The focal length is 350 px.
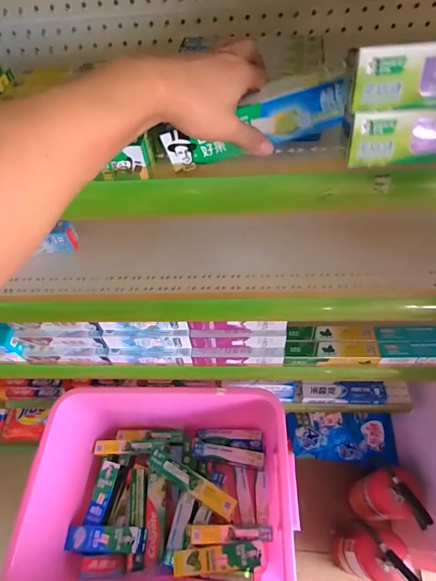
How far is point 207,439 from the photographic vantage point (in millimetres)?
952

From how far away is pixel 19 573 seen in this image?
65.6cm

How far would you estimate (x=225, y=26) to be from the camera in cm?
54.5

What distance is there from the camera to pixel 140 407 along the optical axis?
97.8 centimetres

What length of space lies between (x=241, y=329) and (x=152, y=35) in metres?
0.542

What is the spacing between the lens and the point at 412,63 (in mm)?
230

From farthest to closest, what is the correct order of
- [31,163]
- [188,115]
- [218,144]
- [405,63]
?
[218,144], [188,115], [405,63], [31,163]

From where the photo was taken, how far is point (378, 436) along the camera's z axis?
3.929 ft

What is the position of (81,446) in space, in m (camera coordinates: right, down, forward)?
(-0.347, 0.397, 0.887)

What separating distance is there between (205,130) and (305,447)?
1.173 meters

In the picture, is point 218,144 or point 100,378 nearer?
point 218,144

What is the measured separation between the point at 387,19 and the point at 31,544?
44.67 inches

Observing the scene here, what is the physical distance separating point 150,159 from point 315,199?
18.4 centimetres

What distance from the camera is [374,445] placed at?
46.22 inches

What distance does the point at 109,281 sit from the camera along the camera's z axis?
60.7 centimetres

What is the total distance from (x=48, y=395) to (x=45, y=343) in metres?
0.342

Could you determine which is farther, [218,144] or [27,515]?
[27,515]

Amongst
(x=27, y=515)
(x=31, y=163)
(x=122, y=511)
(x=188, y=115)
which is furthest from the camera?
(x=122, y=511)

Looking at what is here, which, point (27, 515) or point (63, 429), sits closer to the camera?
point (27, 515)

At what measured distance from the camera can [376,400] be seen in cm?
95.7

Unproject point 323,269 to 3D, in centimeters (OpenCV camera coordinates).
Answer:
(18.1, -3.6, 59.7)

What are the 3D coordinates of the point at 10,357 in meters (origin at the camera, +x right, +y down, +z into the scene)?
(-0.470, 0.153, 0.791)

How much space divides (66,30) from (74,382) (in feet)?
2.689
